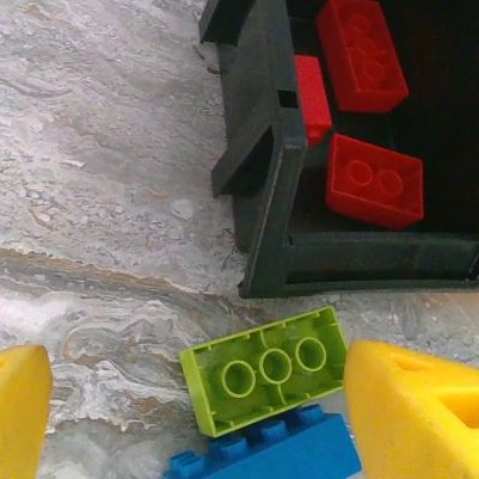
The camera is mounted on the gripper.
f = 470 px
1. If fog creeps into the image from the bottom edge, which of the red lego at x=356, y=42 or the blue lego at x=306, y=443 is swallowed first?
The blue lego
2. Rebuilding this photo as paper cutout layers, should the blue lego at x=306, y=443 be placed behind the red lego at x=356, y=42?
No
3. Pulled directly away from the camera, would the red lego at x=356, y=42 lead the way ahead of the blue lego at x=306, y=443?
Yes
